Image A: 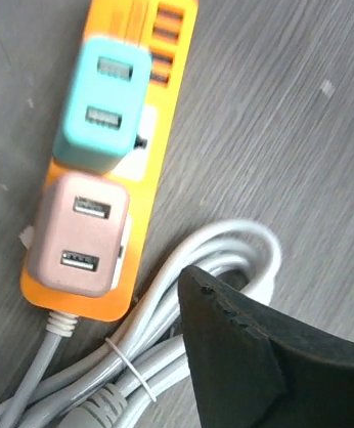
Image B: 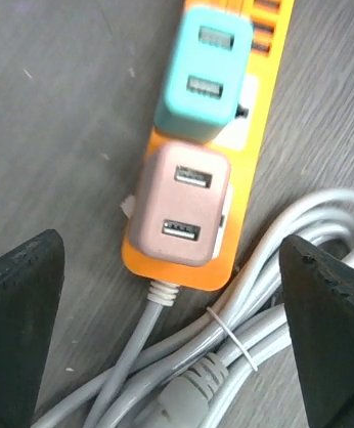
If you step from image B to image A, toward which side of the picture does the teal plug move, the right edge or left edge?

Left edge

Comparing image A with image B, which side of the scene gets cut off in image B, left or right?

Right

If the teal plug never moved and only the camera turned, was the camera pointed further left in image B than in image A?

Yes

